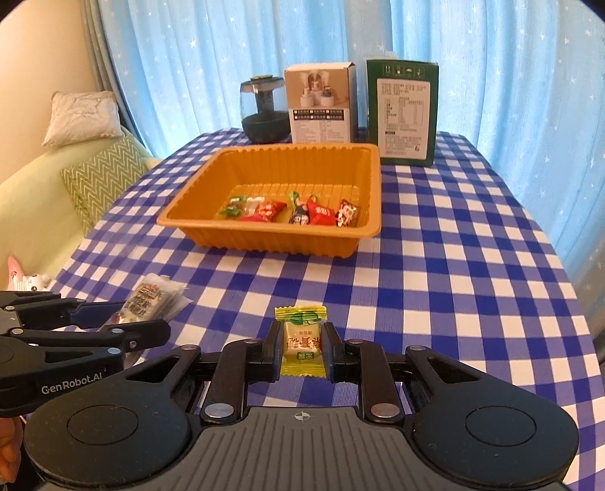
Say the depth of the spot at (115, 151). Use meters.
1.052 m
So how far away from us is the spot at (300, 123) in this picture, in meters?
0.565 m
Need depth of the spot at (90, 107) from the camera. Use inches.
38.6 in
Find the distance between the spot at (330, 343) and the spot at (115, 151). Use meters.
1.414 m
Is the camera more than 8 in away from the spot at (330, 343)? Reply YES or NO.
NO
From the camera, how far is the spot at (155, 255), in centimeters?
38.0 cm
